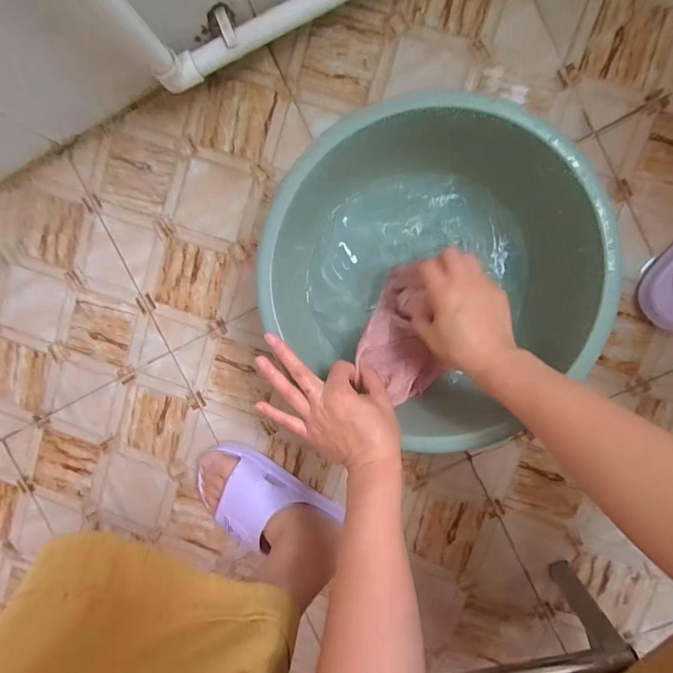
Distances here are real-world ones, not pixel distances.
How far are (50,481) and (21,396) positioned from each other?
0.424 ft

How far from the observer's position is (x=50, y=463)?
0.597 meters

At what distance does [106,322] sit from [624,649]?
2.302 ft

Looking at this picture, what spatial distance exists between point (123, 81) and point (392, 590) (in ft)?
1.972

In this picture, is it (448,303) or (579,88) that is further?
(579,88)

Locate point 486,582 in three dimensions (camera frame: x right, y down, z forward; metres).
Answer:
(0.198, 0.325, 0.549)

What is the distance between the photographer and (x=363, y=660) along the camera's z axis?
10.92 inches

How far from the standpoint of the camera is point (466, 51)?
0.493 metres

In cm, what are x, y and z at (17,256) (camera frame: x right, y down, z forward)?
(-43.3, -10.8, 56.3)

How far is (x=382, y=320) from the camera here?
1.578 feet

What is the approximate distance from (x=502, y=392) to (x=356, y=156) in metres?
0.305

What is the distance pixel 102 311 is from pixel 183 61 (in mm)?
329

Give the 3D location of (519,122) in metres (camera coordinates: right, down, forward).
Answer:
(0.168, -0.197, 0.381)

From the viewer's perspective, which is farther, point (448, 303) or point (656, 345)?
point (656, 345)

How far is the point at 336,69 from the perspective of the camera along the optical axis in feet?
1.674

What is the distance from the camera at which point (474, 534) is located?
0.547 m

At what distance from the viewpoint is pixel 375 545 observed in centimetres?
32.8

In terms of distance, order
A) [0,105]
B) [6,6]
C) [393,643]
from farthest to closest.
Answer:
[0,105] > [6,6] > [393,643]

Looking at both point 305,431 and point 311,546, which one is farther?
point 311,546

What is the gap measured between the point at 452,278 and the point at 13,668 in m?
0.412

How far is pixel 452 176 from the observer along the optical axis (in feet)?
1.585

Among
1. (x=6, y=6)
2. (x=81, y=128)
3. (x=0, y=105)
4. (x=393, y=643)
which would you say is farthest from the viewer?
(x=81, y=128)

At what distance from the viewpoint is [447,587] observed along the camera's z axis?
0.555 metres
